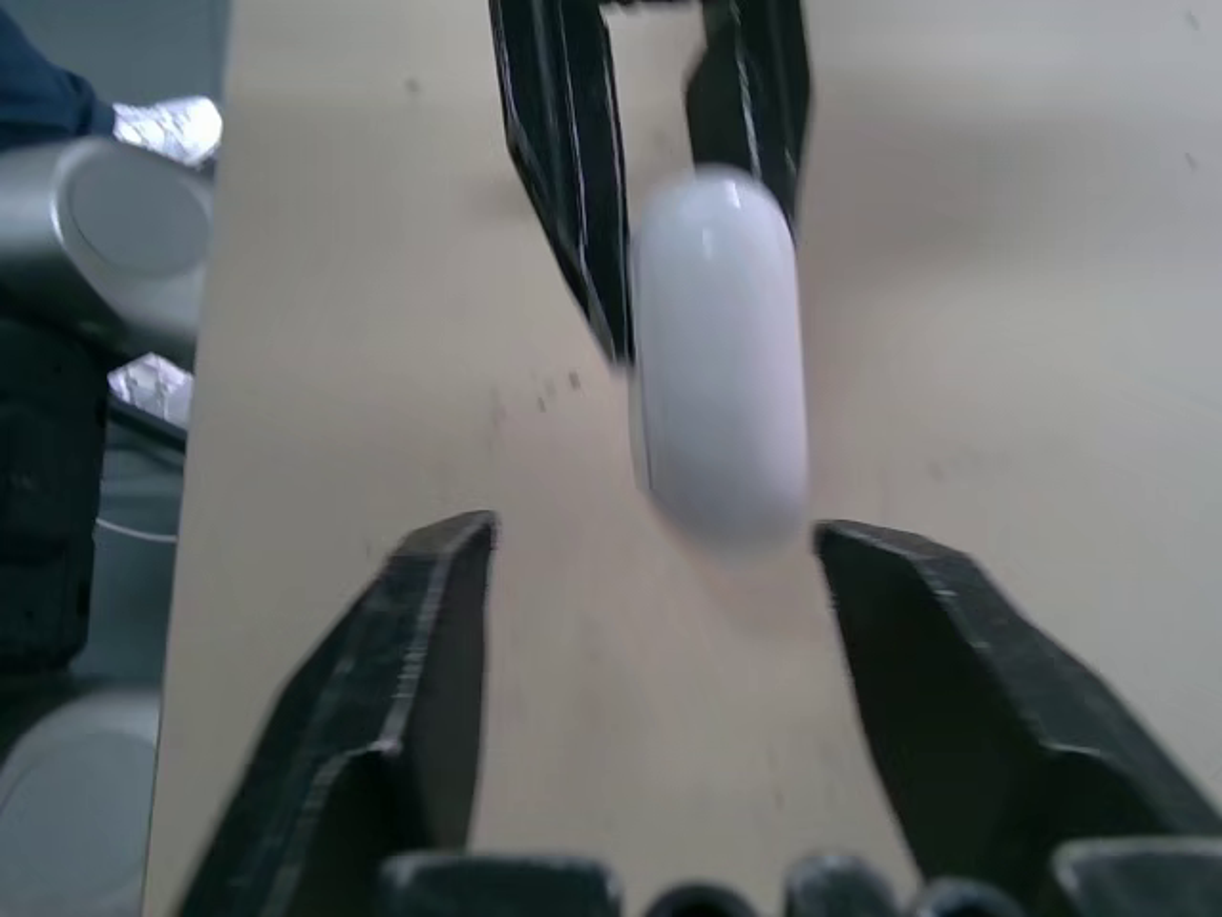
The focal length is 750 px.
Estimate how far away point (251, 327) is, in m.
0.167
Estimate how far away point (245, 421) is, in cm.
16.0
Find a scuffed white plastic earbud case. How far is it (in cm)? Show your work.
Pixel: (715, 272)
Opposite edges: (707, 168), (730, 546)
Span in pixels = √((730 − 707)² + (546 − 168)²) = 379 px
Actual span ≈ 4.8 cm
Distance = focal length × actual span ÷ span in pixels = 750 × 4.8 ÷ 379 = 9.5 cm
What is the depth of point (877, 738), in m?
0.085
